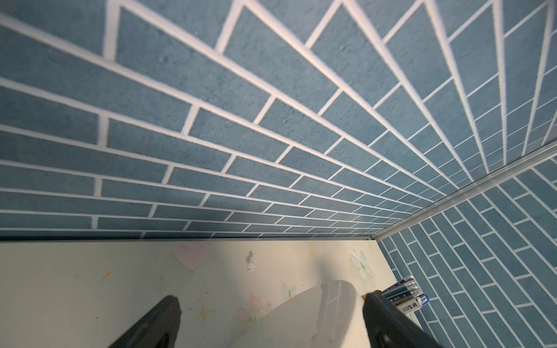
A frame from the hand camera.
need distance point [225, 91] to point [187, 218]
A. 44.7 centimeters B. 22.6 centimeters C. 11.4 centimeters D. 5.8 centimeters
B.
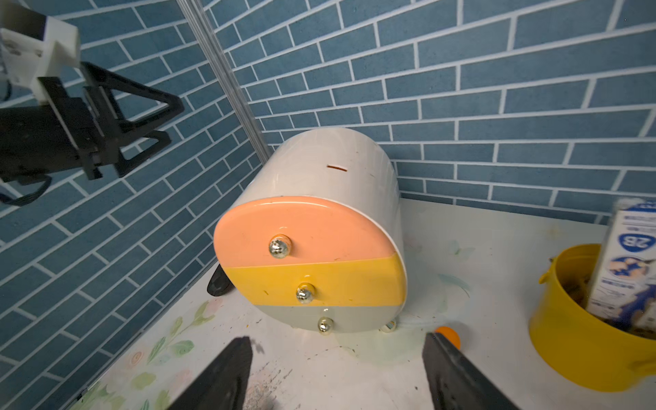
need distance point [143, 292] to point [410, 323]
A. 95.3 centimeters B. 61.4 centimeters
B.
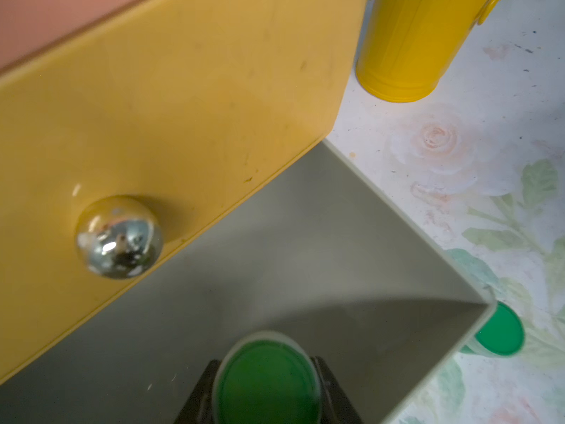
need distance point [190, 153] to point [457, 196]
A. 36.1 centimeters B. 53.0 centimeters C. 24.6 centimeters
C.
